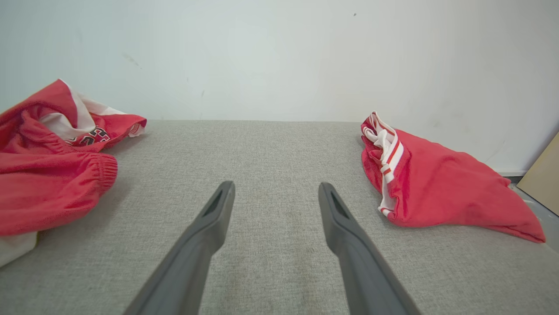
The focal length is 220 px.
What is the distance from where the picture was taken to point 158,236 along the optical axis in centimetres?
17.6

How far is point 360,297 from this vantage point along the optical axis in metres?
0.060

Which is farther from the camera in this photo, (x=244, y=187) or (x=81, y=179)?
(x=244, y=187)

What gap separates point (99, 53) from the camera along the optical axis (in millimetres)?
499

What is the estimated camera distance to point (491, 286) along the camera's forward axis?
6.69 inches

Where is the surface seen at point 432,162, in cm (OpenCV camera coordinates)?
(18.3, 0.6, 25.3)

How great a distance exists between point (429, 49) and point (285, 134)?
51.5 cm

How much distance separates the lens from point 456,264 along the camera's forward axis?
0.183 meters

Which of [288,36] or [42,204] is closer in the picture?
[42,204]

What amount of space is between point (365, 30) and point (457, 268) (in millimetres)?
541

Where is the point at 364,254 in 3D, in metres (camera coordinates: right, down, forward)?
(0.028, 0.031, 0.069)

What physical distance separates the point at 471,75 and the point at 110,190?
89.9 cm

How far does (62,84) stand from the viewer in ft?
0.810

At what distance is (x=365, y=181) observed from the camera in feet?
0.859

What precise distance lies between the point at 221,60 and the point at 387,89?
1.529 ft

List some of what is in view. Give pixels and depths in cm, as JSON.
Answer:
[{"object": "red garment", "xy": [437, 188], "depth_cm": 22.9}]

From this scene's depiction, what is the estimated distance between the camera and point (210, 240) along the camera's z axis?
0.079 metres

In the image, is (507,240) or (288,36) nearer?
(507,240)
